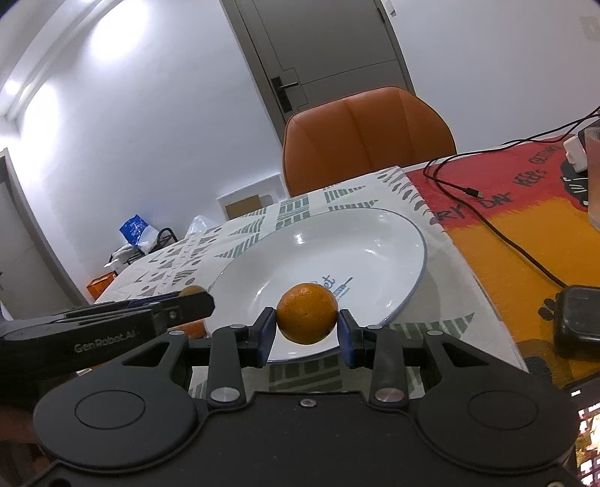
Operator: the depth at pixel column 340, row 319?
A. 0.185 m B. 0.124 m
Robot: B. 0.124 m
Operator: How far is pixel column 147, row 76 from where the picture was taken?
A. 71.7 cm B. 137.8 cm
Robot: B. 137.8 cm
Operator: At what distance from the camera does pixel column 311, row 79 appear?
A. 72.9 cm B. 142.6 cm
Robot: B. 142.6 cm
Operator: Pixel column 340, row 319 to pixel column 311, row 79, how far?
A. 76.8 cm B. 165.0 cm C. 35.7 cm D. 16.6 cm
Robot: B. 165.0 cm
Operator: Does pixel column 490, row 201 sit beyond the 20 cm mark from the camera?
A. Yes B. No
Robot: A. Yes
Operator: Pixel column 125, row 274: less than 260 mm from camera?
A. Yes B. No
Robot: B. No
